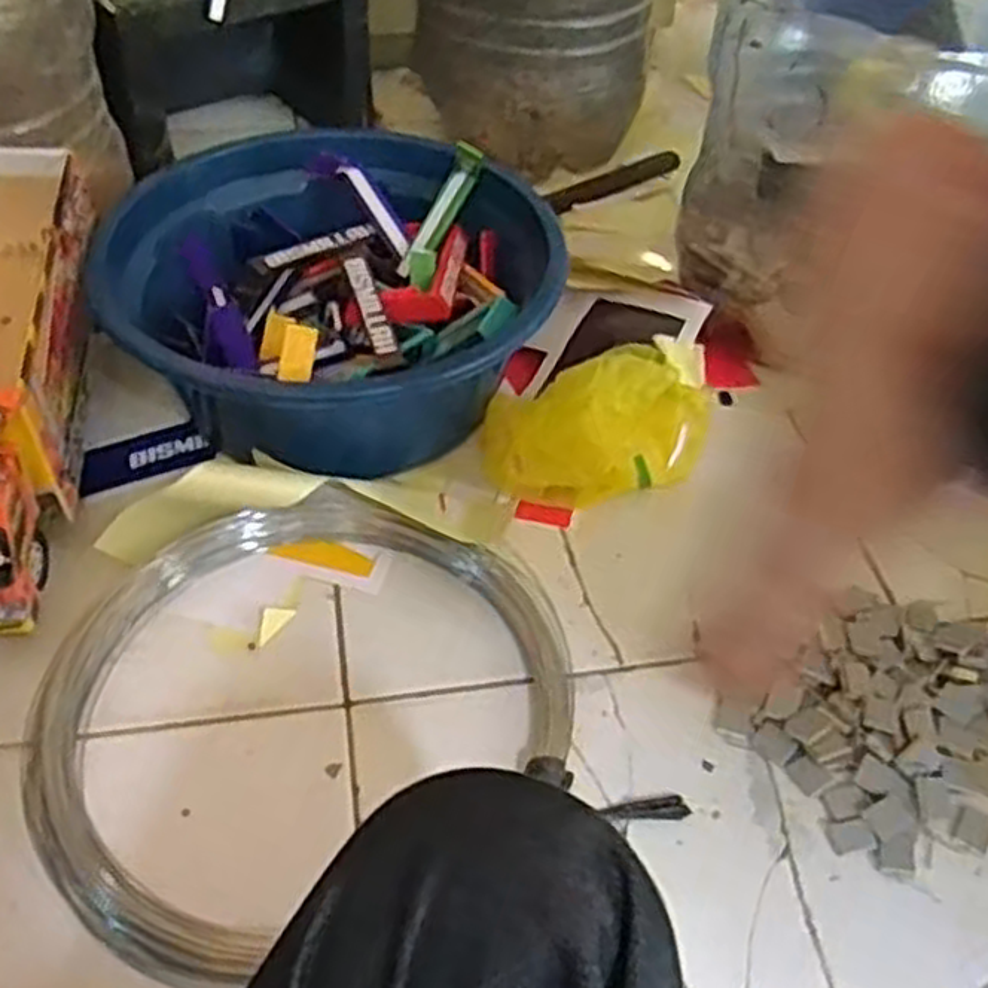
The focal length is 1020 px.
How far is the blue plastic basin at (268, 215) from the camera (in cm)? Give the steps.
Endpoints: (85, 284), (566, 284)
True span ≈ 40.4 cm
Span in pixels = 566 - 85 = 481 px
Depth = focal length * true span / span in pixels = 1020 * 40.4 / 481 = 85.7 cm
